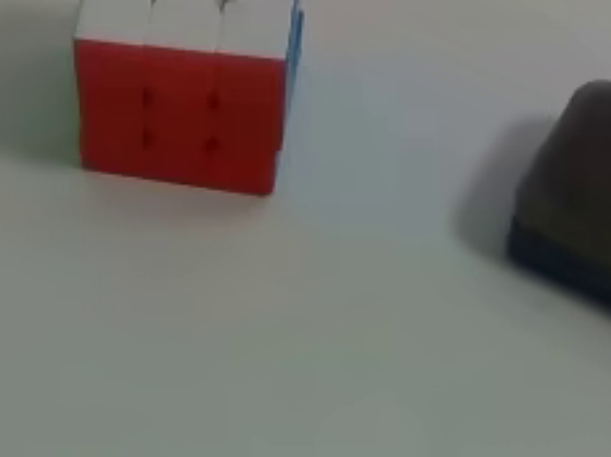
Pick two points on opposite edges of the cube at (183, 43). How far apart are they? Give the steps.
Actual span ≈ 5.7 cm
Endpoints: (78, 33), (299, 55)
Span in pixels = √((299 − 78)² + (55 − 33)²) = 222 px
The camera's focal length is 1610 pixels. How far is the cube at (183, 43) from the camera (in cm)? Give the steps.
Depth = focal length × actual span ÷ span in pixels = 1610 × 5.7 ÷ 222 = 41.3 cm
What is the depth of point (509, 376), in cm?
42.5
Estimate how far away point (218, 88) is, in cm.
41.9
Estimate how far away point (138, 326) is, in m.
0.43
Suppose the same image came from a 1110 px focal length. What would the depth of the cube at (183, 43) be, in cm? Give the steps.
Depth = focal length × actual span ÷ span in pixels = 1110 × 5.7 ÷ 222 = 28.5 cm
